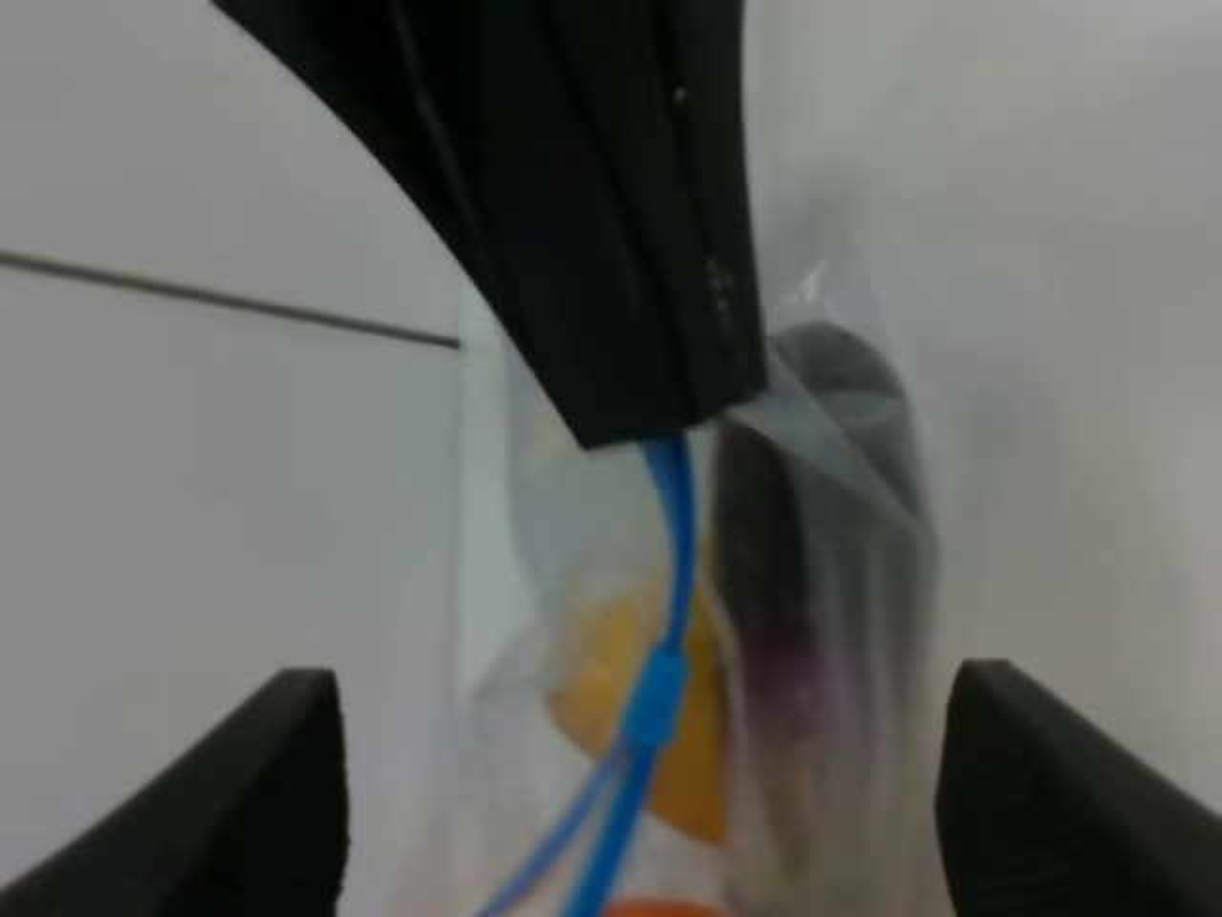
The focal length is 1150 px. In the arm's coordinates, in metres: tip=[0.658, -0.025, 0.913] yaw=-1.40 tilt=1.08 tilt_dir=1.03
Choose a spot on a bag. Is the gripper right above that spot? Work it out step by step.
Bag: at (841, 480)
Going straight down, the gripper lands at: (1219, 732)
Offset right in the image ~ -0.076 m
Offset up in the image ~ 0.053 m
Image right, in the arm's axes = (cos(yaw), sin(yaw)) = (cos(-1.40), sin(-1.40)) = (0.170, -0.985)
Image up, in the arm's axes = (-sin(yaw), cos(yaw)) = (0.985, 0.170)
Move = offset right * image right + offset up * image up = -0.076 * (0.170, -0.985) + 0.053 * (0.985, 0.170) = (0.039, 0.084) m
New position = tip + move = (0.658, -0.025) + (0.039, 0.084) = (0.697, 0.059) m
Length of the move = sqrt(0.039**2 + 0.084**2) = 0.093 m
Lined up (within 0.02 m)? 0.093 >= 0.02, so no
